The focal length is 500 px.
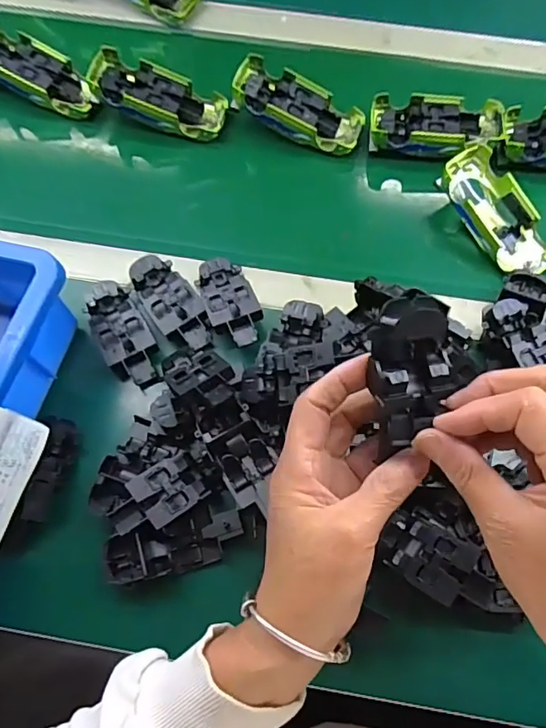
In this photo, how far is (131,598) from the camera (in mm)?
369

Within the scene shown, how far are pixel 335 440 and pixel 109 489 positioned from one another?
8.44 inches

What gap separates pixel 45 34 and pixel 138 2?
16.4 cm

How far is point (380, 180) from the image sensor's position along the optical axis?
21.85 inches

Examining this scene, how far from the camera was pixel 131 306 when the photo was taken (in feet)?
1.523

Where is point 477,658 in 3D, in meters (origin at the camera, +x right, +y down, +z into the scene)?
(0.147, 0.213, 0.319)

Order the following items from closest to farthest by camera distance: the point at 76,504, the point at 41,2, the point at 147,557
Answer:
the point at 147,557, the point at 76,504, the point at 41,2

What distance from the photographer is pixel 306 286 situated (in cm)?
47.9

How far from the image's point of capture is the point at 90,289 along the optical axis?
48.2cm

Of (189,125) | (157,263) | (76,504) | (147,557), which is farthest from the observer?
(189,125)

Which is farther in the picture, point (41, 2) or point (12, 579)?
point (41, 2)

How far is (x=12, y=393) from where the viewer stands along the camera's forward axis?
15.53 inches

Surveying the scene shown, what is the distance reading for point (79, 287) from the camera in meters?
0.485

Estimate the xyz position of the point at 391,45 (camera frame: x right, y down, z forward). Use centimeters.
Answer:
(14.2, -35.9, 62.8)

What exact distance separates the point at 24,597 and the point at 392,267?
18.62 inches

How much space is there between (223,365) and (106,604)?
207 millimetres

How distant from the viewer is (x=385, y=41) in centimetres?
62.9

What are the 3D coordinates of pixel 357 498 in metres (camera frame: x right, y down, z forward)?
(0.041, 0.066, 0.234)

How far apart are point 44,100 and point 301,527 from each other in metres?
0.570

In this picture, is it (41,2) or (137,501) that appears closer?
(137,501)

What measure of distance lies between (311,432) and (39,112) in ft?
1.818

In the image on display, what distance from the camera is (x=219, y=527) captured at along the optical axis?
37.5 cm

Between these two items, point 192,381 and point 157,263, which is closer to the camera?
point 192,381
